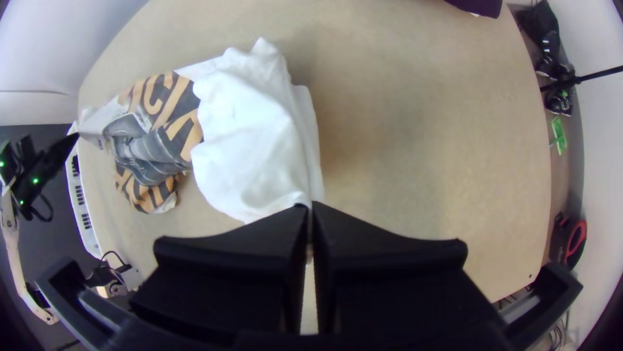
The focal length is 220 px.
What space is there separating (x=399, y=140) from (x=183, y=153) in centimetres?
24.3

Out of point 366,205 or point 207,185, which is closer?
point 207,185

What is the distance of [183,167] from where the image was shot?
0.238 metres

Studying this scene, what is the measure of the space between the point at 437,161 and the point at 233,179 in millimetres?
215

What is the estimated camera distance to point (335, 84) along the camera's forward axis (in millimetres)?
253

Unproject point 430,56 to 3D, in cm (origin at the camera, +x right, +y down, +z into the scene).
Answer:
(14.1, -11.0, 22.2)

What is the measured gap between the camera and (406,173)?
0.783ft

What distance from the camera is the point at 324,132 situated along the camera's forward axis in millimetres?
259

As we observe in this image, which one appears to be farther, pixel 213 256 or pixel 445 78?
pixel 445 78

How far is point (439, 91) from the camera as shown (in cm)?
22.3

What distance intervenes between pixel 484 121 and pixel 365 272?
26.9 cm

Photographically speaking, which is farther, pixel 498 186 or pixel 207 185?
pixel 498 186

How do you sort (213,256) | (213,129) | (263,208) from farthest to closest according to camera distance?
(213,129) → (263,208) → (213,256)

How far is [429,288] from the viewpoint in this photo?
3.4 cm

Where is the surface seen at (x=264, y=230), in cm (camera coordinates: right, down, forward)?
(-1.4, 2.4, 6.2)

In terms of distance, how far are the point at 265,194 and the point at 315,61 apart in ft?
0.616

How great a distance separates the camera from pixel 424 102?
22.9 centimetres

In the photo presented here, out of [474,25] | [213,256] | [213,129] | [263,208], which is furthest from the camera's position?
[474,25]

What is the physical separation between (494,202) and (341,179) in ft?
0.682

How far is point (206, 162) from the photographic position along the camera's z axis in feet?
0.486

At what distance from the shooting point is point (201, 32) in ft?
0.982

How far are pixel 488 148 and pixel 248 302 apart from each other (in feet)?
0.952

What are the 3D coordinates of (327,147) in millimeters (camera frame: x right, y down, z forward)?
(18, -2, 260)
